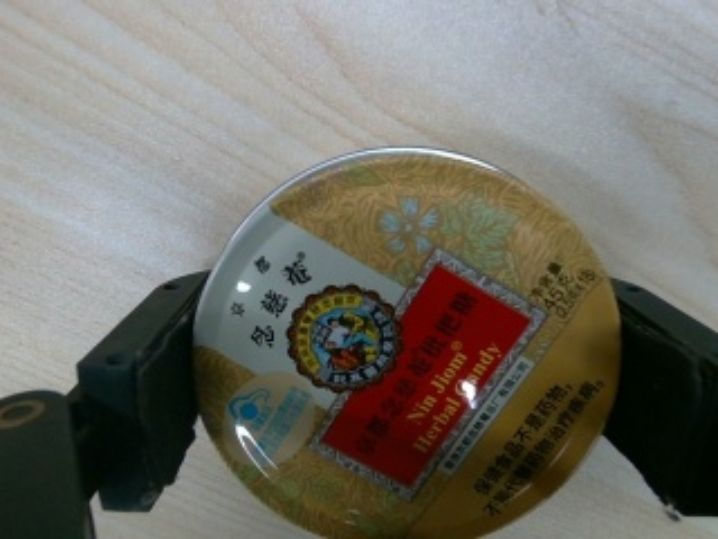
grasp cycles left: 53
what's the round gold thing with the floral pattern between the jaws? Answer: It's a tin of Nin Jiom Herbal Candy.
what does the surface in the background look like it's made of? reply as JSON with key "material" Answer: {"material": "wood or wood-look laminate"}
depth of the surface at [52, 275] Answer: 0.099 metres
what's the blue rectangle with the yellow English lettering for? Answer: That rectangle is red, not blue, and it carries the product name.
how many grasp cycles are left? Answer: There are 53 grasp cycles left.
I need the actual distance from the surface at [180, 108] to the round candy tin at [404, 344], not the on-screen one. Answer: 0.062 metres
